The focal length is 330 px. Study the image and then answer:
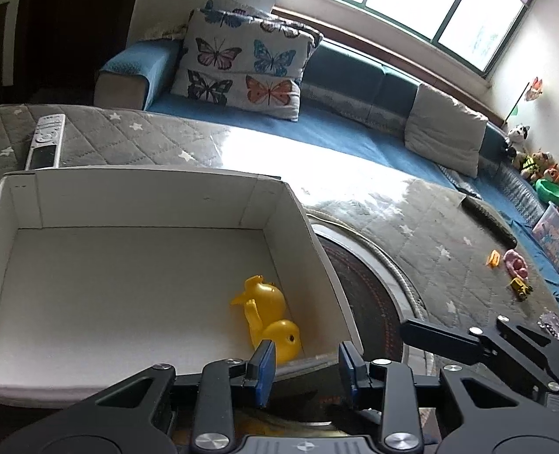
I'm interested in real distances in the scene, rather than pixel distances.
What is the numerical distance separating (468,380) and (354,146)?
1.547 meters

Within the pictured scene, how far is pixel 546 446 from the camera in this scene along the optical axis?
0.038 metres

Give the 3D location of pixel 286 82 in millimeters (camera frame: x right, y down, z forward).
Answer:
(23, -698, 1465)

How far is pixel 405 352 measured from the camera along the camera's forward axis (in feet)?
0.996

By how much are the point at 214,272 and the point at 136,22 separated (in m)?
1.866

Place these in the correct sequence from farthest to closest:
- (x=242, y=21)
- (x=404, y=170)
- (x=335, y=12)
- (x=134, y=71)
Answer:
(x=335, y=12) > (x=404, y=170) > (x=242, y=21) > (x=134, y=71)

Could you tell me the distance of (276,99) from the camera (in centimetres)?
145.1

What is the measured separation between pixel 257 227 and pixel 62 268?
206mm

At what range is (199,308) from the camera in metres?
0.262

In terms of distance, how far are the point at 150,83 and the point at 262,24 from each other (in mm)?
649

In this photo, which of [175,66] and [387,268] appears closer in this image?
[387,268]

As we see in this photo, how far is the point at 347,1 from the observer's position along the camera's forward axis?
2062 millimetres

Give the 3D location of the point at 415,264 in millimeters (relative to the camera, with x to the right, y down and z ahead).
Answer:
(185, 48, 416)

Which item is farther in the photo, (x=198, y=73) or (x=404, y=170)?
(x=404, y=170)

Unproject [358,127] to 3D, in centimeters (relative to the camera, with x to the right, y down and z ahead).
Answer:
(43.4, -57.4, 175.7)

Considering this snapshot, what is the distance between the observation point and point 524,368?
122mm

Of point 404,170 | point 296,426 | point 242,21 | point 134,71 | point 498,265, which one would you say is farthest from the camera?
point 404,170

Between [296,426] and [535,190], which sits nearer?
[296,426]

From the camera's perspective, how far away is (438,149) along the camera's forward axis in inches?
71.92

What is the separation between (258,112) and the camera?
144.4 centimetres

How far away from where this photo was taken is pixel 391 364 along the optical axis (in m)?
0.094

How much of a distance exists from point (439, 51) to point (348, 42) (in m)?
0.959

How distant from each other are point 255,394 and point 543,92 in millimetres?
2892
